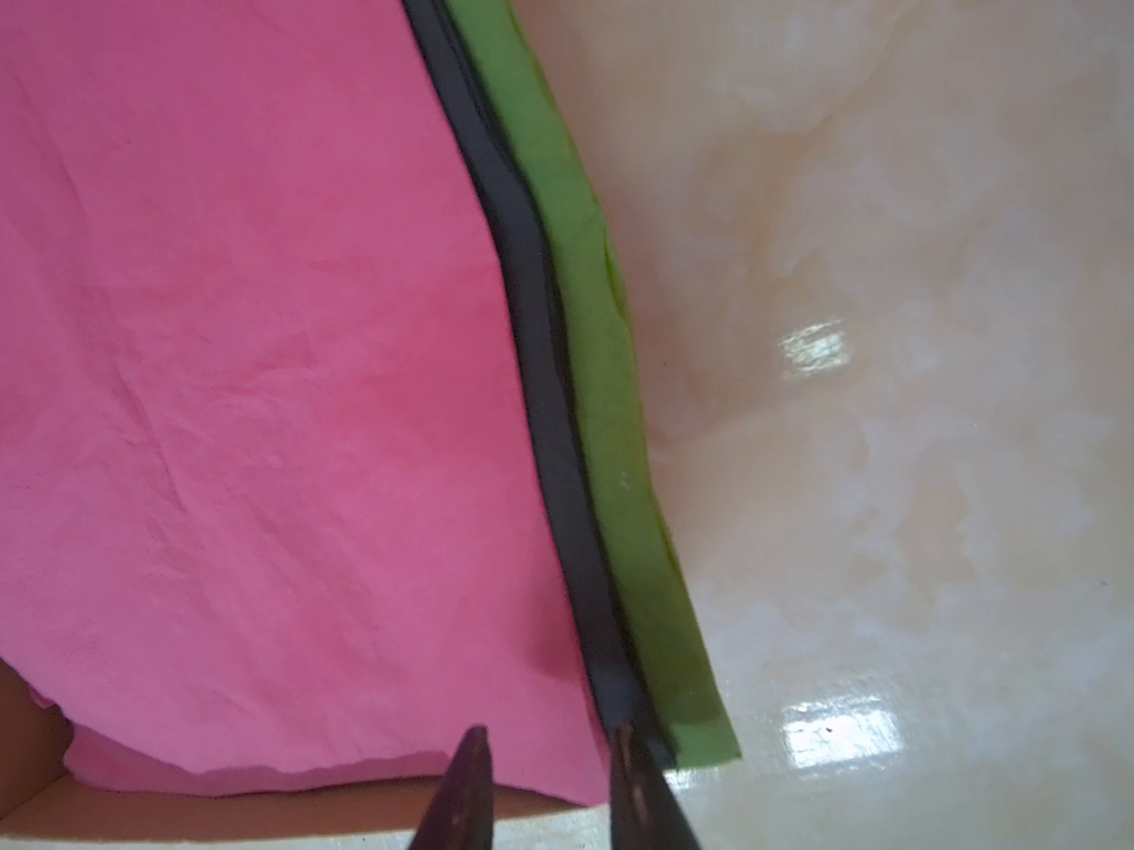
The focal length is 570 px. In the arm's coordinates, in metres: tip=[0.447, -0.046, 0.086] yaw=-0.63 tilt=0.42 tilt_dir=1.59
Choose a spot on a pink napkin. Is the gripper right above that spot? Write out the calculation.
Pink napkin: pixel (124, 172)
Spot straight below the gripper: (564, 717)
Gap right in the picture ~ -0.101 m
Gap up in the picture ~ 0.100 m
Picture right, in the arm's axes = (cos(yaw), sin(yaw)) = (cos(-0.63), sin(-0.63)) = (0.808, -0.589)
Picture up, in the arm's axes = (-sin(yaw), cos(yaw)) = (0.589, 0.808)
Move = gap right * picture right + gap up * picture up = -0.101 * (0.808, -0.589) + 0.100 * (0.589, 0.808) = (-0.023, 0.140) m
New position = tip + move = (0.447, -0.046) + (-0.023, 0.140) = (0.424, 0.094) m
Distance to move = sqrt((-0.023)**2 + 0.140**2) = 0.142 m
Lined up (within 0.02 m)? 0.142 >= 0.02, so no
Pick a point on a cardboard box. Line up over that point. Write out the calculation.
Cardboard box: pixel (5, 738)
Spot straight below the gripper: (564, 717)
Gap right in the picture ~ -0.181 m
Gap up in the picture ~ -0.048 m
Picture right, in the arm's axes = (cos(yaw), sin(yaw)) = (cos(-0.63), sin(-0.63)) = (0.808, -0.589)
Picture up, in the arm's axes = (-sin(yaw), cos(yaw)) = (0.589, 0.808)
Move = gap right * picture right + gap up * picture up = -0.181 * (0.808, -0.589) + (-0.048) * (0.589, 0.808) = (-0.175, 0.068) m
New position = tip + move = (0.447, -0.046) + (-0.175, 0.068) = (0.272, 0.022) m
Distance to move = sqrt((-0.175)**2 + 0.068**2) = 0.188 m
Lined up before the move (within 0.02 m)? 0.188 >= 0.02, so no
